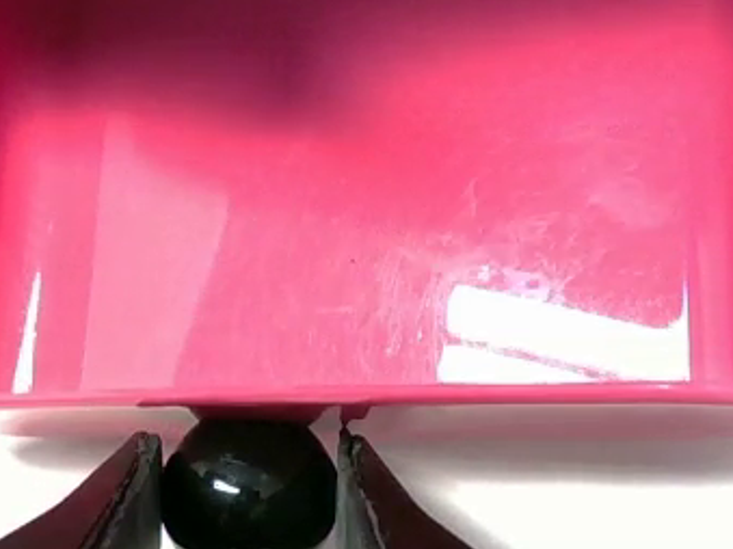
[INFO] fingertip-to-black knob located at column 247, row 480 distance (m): 0.016
